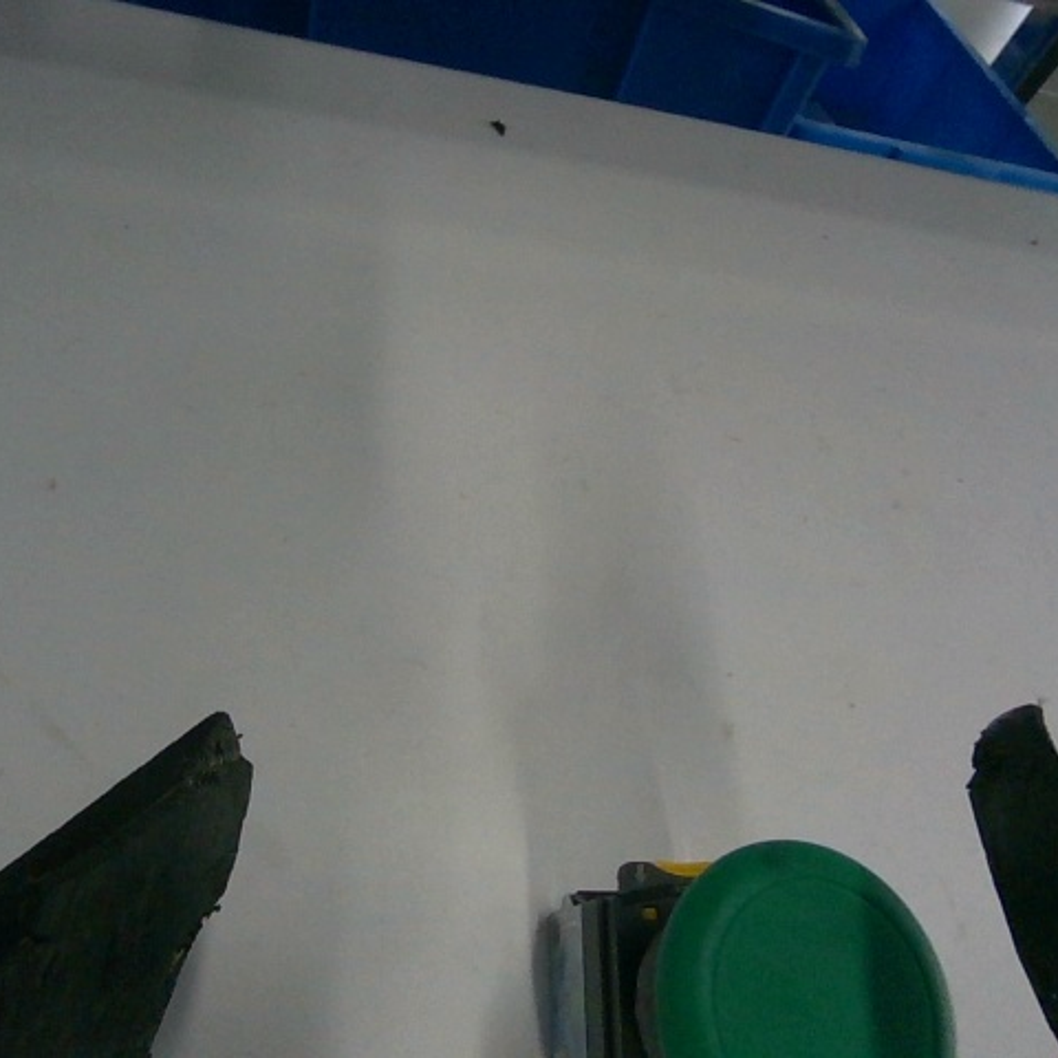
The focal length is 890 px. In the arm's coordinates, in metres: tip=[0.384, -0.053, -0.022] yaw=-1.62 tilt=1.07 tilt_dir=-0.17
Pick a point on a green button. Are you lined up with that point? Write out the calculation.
Green button: at (792, 959)
Going straight down, the gripper lands at: (490, 866)
Offset right in the picture: about 0.022 m
Offset up in the picture: about -0.022 m
Picture right, in the arm's axes = (cos(yaw), sin(yaw)) = (cos(-1.62), sin(-1.62)) = (-0.049, -0.999)
Picture up, in the arm's axes = (-sin(yaw), cos(yaw)) = (0.999, -0.049)
Move = offset right * picture right + offset up * picture up = 0.022 * (-0.049, -0.999) + (-0.022) * (0.999, -0.049) = (-0.023, -0.021) m
Target = tip + move = (0.384, -0.053) + (-0.023, -0.021) = (0.361, -0.074) m
Length of the move = sqrt((-0.023)^2 + (-0.021)^2) = 0.031 m
Lined up (within 0.02 m)? 0.031 >= 0.02, so no
